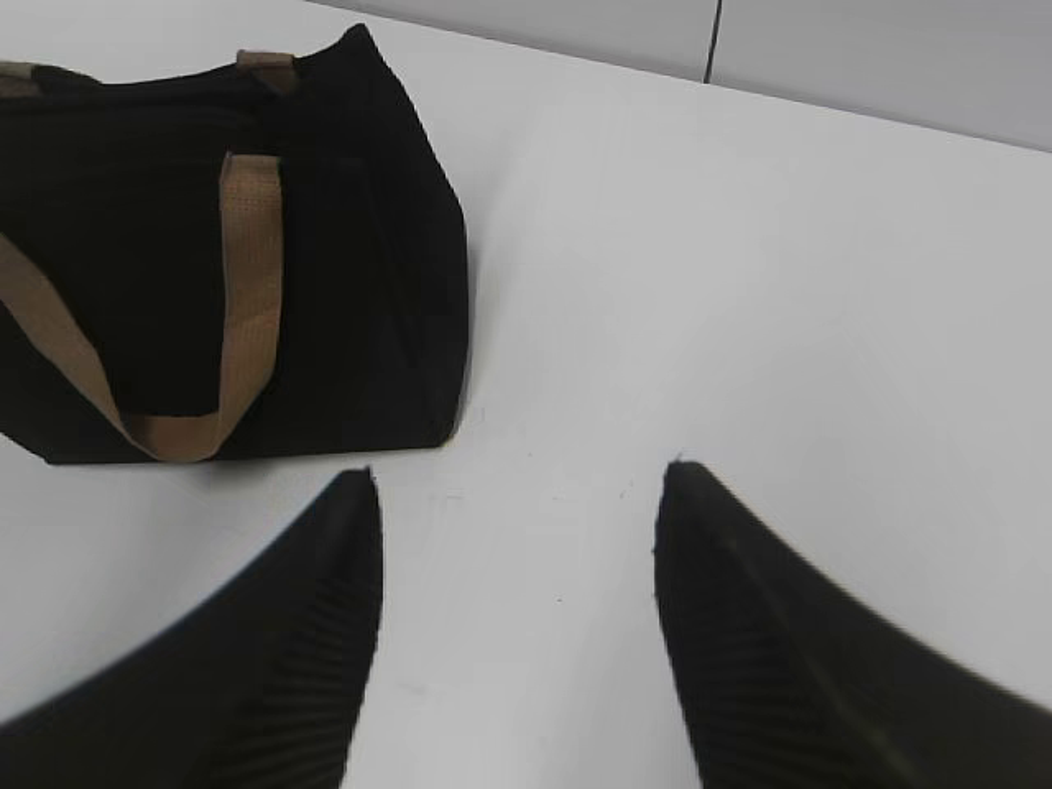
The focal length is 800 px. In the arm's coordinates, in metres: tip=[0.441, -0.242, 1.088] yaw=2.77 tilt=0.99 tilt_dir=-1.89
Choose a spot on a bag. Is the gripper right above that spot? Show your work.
Bag: pixel (230, 247)
Where the gripper would land: (564, 766)
Error right in the image: about -0.138 m
Error up in the image: about 0.193 m
Image right, in the arm's axes = (cos(yaw), sin(yaw)) = (cos(2.77), sin(2.77)) = (-0.932, 0.363)
Image up, in the arm's axes = (-sin(yaw), cos(yaw)) = (-0.363, -0.932)
Move = error right * image right + error up * image up = -0.138 * (-0.932, 0.363) + 0.193 * (-0.363, -0.932) = (0.059, -0.230) m
New position = tip + move = (0.441, -0.242) + (0.059, -0.230) = (0.500, -0.472) m
Distance to move = sqrt(0.059^2 + (-0.230)^2) = 0.237 m
Lined up (within 0.02 m)? 0.237 >= 0.02, so no
